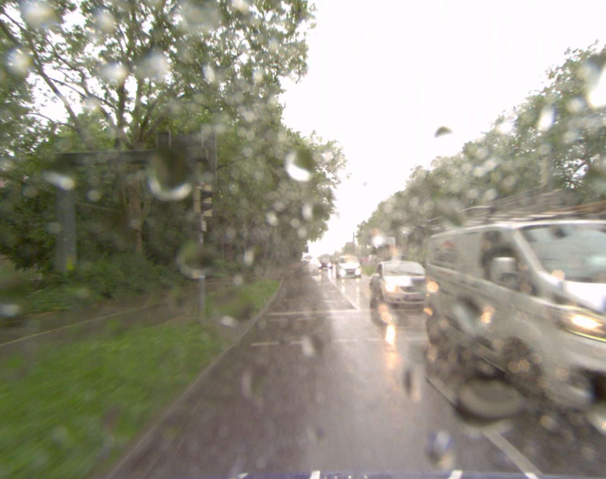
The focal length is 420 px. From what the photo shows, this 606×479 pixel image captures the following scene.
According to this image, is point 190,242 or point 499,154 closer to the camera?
point 190,242

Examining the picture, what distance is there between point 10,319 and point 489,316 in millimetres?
10050

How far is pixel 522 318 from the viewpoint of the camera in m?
3.89

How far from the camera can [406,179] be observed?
262 ft

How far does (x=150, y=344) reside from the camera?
6.59 meters

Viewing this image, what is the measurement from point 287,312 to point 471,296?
8776 mm

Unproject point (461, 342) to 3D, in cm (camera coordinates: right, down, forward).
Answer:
(202, 131, 517)

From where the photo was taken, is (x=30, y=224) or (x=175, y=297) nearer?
(x=175, y=297)

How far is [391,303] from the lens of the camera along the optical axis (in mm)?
12211

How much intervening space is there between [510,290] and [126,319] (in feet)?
32.1

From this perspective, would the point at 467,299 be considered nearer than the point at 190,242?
Yes

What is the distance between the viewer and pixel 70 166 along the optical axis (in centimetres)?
1357

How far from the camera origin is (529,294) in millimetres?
3834

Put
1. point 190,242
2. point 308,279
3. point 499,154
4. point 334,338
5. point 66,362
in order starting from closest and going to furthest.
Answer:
point 66,362 → point 334,338 → point 190,242 → point 308,279 → point 499,154

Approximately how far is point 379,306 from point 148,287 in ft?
29.5

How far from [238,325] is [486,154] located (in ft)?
161

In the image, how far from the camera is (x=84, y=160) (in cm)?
1295

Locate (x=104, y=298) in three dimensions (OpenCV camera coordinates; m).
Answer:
(-6.57, 2.00, 14.05)

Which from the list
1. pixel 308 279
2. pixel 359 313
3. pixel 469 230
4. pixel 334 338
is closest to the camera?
pixel 469 230

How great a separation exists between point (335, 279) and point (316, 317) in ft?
55.1

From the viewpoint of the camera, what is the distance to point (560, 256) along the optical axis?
207 inches

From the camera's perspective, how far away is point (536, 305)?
12.2ft

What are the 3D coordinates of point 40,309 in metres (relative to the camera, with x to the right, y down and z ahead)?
(-7.12, 1.92, 11.54)
